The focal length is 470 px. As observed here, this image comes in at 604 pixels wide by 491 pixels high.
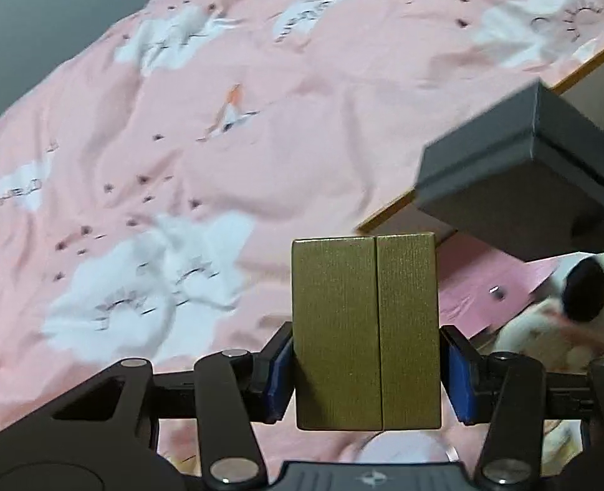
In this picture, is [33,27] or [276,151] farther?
[33,27]

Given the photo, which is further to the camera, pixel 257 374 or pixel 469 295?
pixel 469 295

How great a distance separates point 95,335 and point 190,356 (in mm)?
105

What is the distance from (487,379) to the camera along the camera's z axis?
0.338 feet

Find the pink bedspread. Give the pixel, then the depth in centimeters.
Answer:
(257, 70), 63.3 centimeters

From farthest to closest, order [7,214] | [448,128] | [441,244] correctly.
1. [7,214]
2. [448,128]
3. [441,244]

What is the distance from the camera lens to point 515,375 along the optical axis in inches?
3.62

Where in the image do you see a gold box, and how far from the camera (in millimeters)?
[366,332], 132 millimeters

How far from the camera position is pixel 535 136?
0.433 ft

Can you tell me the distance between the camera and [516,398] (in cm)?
8.1

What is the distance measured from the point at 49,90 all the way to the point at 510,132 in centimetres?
86.6

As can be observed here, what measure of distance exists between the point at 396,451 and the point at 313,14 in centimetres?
62.8

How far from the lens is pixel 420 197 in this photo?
0.605ft

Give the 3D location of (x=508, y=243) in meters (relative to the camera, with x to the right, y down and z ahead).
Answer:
(0.087, 0.000, 0.184)

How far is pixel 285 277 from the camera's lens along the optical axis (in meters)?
0.39

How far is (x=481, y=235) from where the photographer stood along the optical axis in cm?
18.7

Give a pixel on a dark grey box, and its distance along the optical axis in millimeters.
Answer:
[520,175], 140 millimeters

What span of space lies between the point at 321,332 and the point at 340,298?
1.1cm

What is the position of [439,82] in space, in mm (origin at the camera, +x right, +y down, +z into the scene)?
(134, -164, 432)

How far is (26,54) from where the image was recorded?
166.0 centimetres
